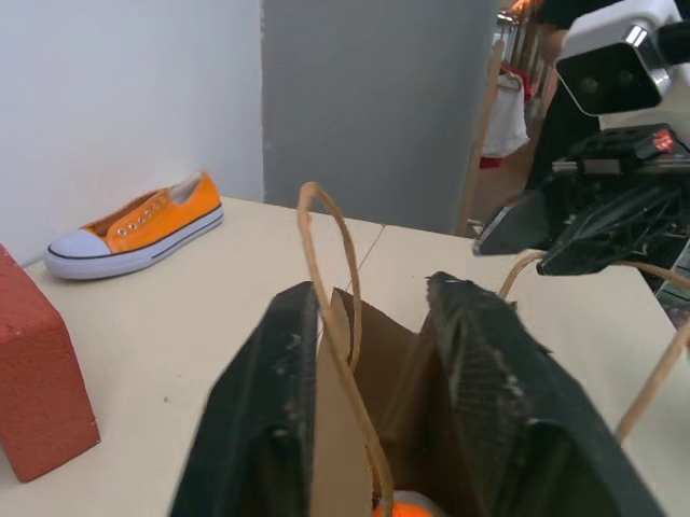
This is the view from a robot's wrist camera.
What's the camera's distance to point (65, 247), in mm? 475 millimetres
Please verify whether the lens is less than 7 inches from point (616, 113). No
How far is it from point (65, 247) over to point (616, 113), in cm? 53.0 centimetres
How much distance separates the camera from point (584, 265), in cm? 19.7 centimetres
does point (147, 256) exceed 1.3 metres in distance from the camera No
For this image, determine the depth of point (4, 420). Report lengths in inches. 9.8 inches
